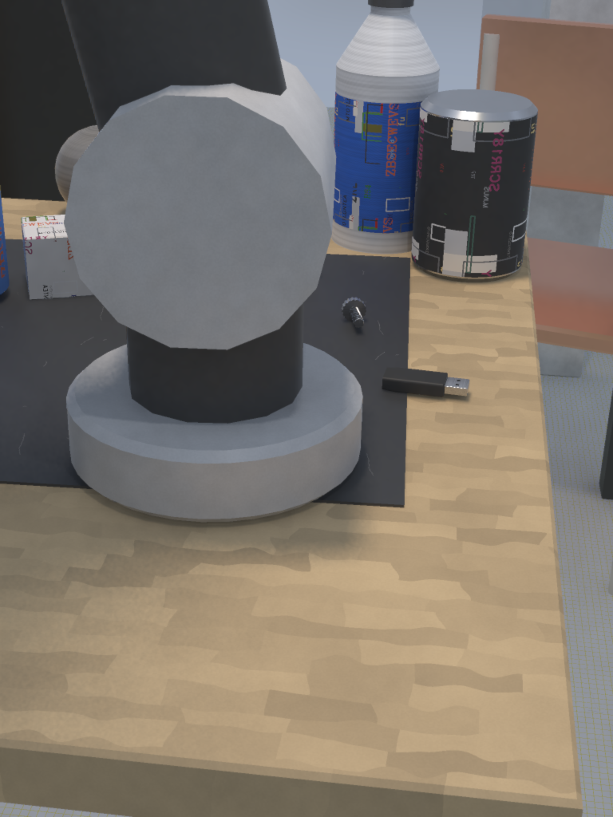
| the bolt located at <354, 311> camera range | 724 mm. |
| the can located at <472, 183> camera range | 769 mm. |
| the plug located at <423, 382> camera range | 644 mm. |
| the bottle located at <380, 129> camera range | 810 mm. |
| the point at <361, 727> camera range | 419 mm. |
